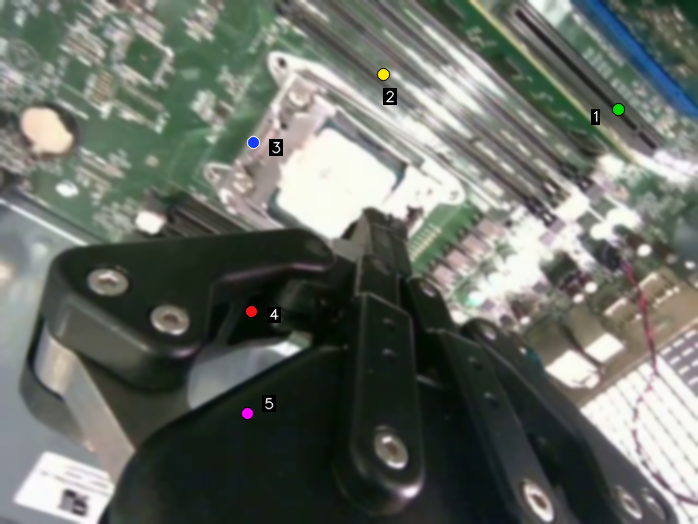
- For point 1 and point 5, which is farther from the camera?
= point 1
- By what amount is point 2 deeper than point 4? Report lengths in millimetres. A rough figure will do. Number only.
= 68
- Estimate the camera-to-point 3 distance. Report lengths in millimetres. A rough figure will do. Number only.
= 183
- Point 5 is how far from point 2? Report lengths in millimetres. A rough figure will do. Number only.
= 148
